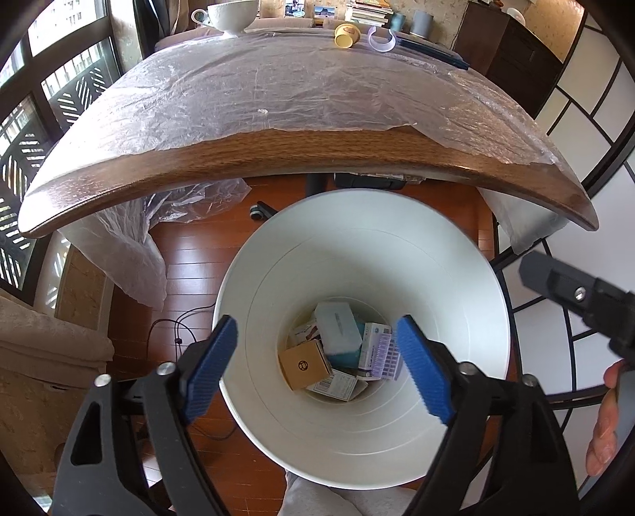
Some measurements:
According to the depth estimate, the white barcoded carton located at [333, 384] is 33.1 cm from the camera.
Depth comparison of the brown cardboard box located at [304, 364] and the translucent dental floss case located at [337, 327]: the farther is the translucent dental floss case.
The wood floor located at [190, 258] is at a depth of 96.1 cm.
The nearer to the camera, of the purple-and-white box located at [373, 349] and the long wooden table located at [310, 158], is the long wooden table.
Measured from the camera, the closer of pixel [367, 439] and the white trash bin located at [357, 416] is pixel [367, 439].
